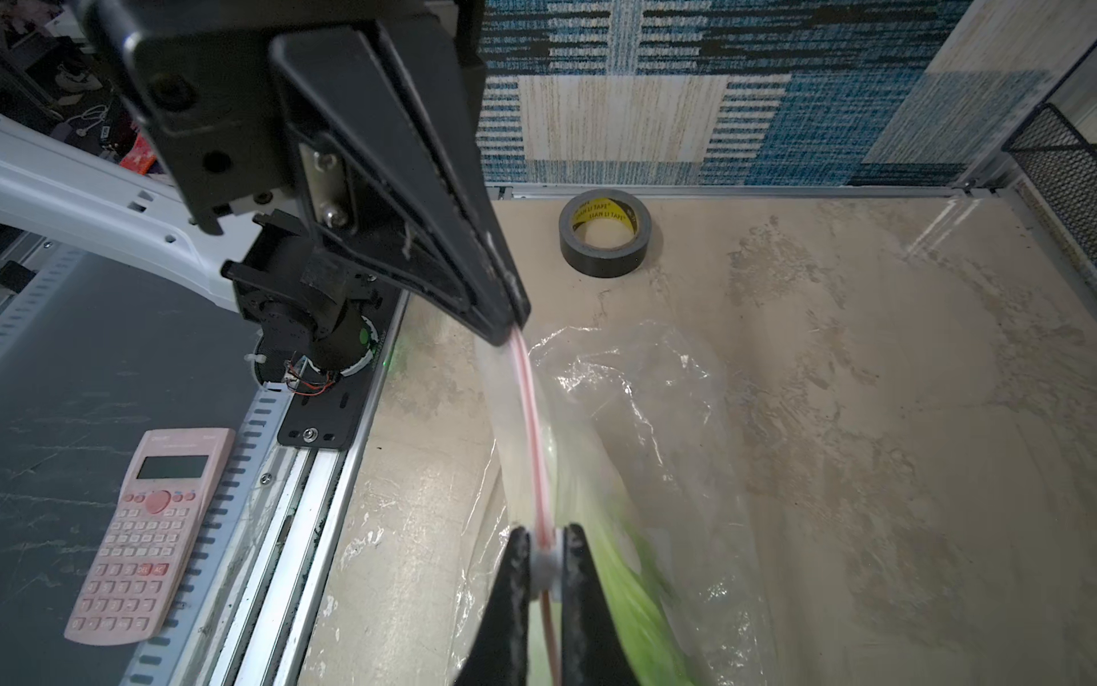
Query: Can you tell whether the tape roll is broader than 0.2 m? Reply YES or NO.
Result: NO.
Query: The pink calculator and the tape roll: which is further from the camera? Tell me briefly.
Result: The tape roll is the more distant one.
